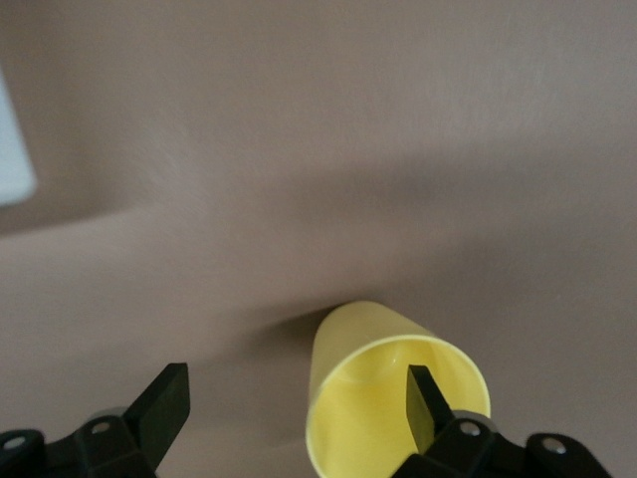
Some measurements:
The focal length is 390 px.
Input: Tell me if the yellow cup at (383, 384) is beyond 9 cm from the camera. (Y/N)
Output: Y
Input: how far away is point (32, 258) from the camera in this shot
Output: around 20.1 cm
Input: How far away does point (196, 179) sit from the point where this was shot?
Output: around 20.5 cm
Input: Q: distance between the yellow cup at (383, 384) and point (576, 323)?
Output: around 13.1 cm
